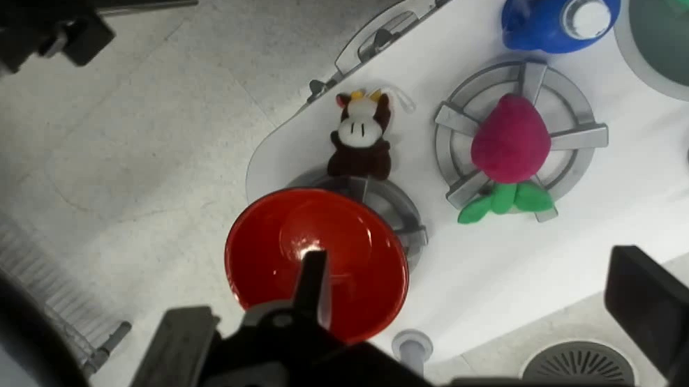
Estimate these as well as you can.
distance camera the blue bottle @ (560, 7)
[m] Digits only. 0.290
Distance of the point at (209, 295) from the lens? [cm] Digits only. 116.6
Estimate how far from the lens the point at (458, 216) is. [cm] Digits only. 43.0
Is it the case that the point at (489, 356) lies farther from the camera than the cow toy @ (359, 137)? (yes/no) Yes
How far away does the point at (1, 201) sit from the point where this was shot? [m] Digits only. 1.169
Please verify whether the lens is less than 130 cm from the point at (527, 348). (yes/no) Yes
